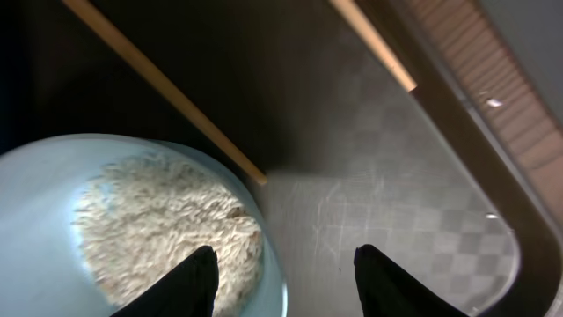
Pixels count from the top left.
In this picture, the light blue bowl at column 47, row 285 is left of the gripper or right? left
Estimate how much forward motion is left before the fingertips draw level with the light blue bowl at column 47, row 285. around 1.7 centimeters
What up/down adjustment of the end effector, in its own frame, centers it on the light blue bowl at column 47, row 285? 3.4 centimeters down
